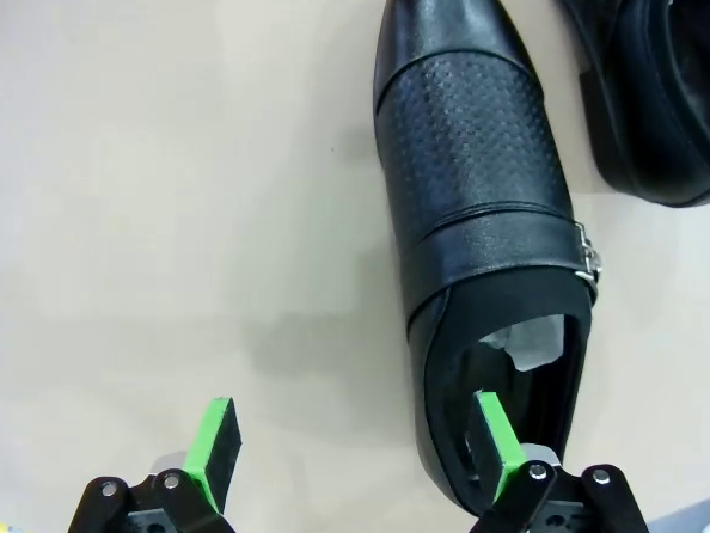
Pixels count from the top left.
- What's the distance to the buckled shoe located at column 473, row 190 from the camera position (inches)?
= 5.9
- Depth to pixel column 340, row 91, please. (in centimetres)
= 20.8
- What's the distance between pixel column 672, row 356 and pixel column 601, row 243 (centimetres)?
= 11.4
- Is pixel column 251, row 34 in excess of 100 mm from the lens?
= Yes.
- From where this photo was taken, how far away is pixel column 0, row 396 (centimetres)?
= 23.1
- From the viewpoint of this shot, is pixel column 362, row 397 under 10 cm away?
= No.
